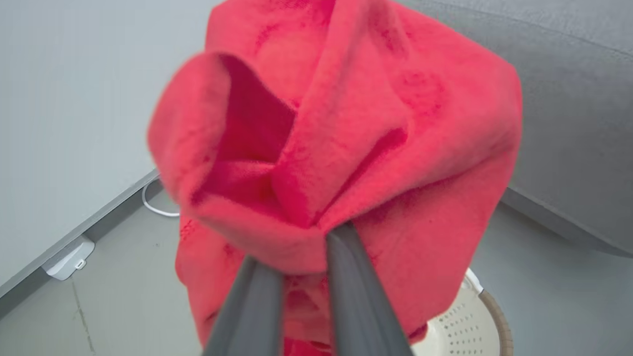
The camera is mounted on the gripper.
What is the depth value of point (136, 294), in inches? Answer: Around 20.4 inches.
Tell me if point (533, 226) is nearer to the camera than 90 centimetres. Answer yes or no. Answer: Yes.
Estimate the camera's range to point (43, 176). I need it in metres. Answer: Around 0.437 metres.
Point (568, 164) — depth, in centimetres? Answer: Around 32.7 centimetres.
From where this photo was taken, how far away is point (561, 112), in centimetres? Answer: Around 30.0 centimetres.
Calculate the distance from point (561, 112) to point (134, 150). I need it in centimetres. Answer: Around 68.8 centimetres.
